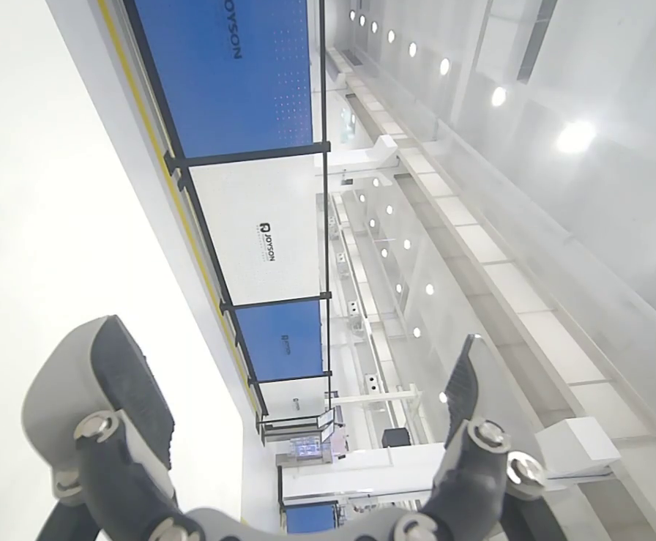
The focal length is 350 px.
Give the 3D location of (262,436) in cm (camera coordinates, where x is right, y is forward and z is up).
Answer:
(-82.5, 381.6, -209.3)

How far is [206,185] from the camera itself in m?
2.395

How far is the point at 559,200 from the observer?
4.074 meters

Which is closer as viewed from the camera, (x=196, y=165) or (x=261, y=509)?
(x=196, y=165)

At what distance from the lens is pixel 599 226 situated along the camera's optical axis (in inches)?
143.37

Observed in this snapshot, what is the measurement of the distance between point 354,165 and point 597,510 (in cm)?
589.5

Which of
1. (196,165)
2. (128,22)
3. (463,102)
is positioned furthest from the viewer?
(463,102)

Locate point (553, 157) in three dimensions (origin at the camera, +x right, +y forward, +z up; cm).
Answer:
(248.1, 410.7, 122.0)

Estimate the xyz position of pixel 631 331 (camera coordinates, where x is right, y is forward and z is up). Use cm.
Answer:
(293.7, 337.7, -61.2)

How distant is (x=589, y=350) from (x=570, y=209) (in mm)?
1551

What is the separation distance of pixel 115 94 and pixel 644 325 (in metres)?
4.537

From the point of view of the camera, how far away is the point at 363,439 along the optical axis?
15.399 feet

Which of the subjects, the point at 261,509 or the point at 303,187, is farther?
the point at 261,509

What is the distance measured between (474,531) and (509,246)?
17.567ft

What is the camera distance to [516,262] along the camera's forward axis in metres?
4.673

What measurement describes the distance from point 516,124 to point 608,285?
2216 mm

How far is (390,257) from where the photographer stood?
686.3cm

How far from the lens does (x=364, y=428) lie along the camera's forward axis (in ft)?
15.746

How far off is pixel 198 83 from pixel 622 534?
515.8 centimetres

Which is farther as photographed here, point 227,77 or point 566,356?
point 566,356

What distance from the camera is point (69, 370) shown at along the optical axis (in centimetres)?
7.7

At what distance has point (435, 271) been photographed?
5739mm

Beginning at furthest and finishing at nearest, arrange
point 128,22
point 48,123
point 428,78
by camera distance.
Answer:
1. point 428,78
2. point 128,22
3. point 48,123
